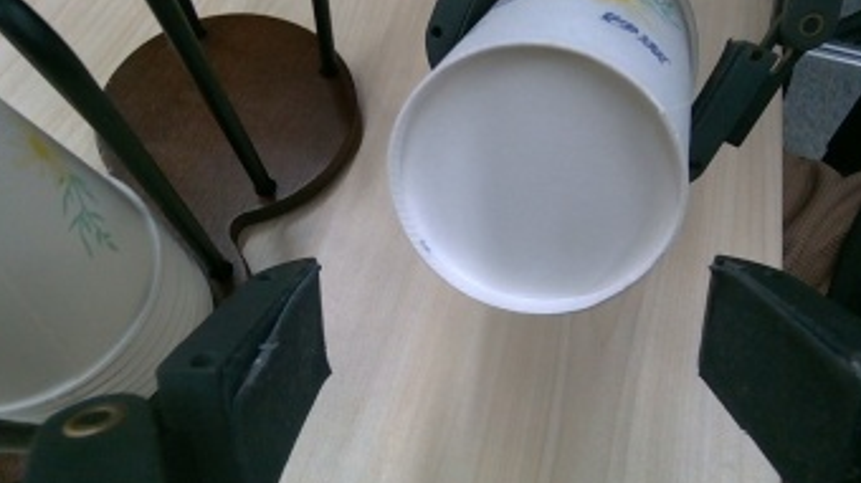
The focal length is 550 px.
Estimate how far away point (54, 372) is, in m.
0.133
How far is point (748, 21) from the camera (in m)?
0.294
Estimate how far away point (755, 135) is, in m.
0.262
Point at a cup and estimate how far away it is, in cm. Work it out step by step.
Position in the image: (540, 135)
Edge pixels: (398, 120), (686, 139)
Size in pixels = sqrt((686 - 398)**2 + (139 - 120)**2) = 289 px
True size ~ 4.9 cm
Depth = focal length * true size / size in pixels = 550 * 4.9 / 289 = 9.3 cm
